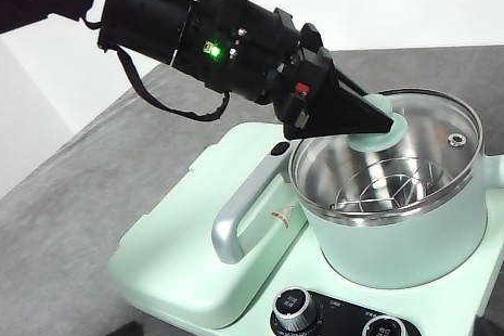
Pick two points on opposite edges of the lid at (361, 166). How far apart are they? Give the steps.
Physical size ≈ 15.3 cm
Edge pixels: (296, 190), (481, 123)
Size in the image = sqrt((481 - 296)^2 + (190 - 123)^2) = 197 px
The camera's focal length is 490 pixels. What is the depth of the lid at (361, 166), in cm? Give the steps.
Distance from the camera = focal length * physical size / size in the image = 490 * 15.3 / 197 = 38.1 cm
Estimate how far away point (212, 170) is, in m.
0.56
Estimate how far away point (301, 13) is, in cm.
86.4
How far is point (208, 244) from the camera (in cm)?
47.3
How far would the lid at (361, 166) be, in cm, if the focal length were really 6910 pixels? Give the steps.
Distance from the camera = focal length * physical size / size in the image = 6910 * 15.3 / 197 = 536.7 cm
